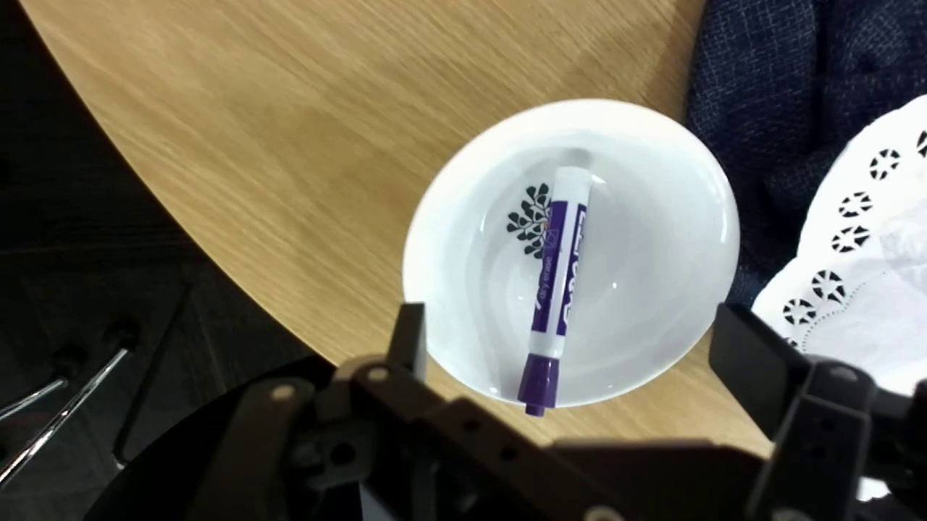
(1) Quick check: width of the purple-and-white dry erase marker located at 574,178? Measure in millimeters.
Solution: Approximately 15 mm.
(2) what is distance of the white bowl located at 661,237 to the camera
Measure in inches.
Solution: It's about 10.2 in away.
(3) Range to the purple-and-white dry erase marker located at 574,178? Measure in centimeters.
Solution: Close to 24.2 cm.
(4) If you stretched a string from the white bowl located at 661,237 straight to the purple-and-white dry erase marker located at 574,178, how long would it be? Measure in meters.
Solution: That's roughly 0.056 m.
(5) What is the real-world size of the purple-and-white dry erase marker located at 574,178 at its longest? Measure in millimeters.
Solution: Best guess, 114 mm.
